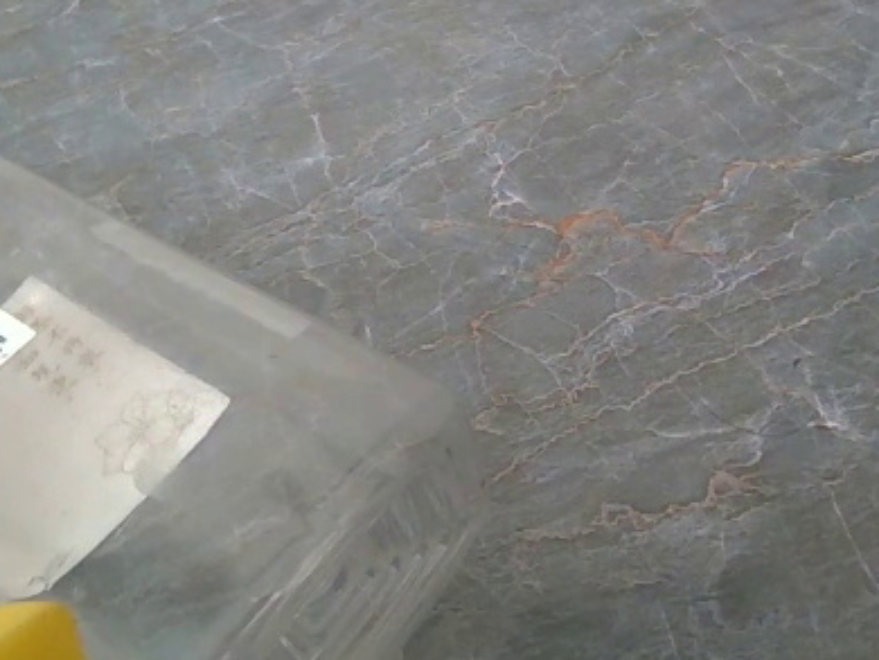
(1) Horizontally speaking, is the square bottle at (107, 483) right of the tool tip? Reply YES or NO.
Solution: NO
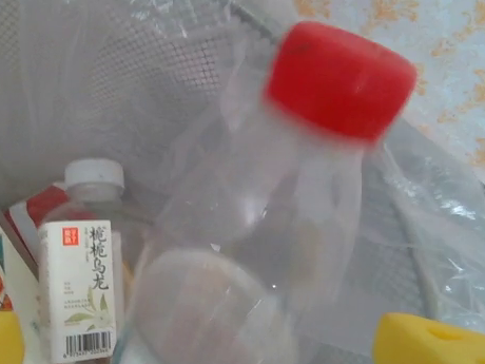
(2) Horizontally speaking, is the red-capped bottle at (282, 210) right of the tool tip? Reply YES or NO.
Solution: YES
